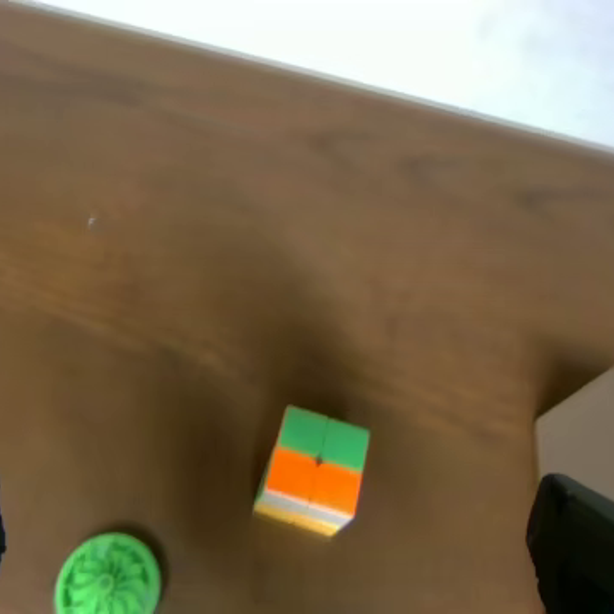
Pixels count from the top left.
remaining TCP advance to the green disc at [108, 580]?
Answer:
118 millimeters
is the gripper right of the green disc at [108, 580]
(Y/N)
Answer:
Y
